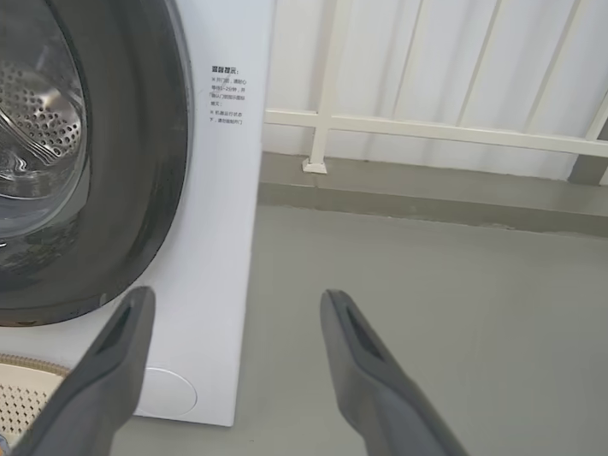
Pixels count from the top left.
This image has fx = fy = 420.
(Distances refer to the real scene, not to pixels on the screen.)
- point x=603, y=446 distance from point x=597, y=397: 0.1 m.
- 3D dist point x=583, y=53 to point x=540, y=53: 0.1 m.
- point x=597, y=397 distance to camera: 0.8 m.
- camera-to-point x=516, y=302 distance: 1.0 m.
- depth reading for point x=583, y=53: 1.3 m.
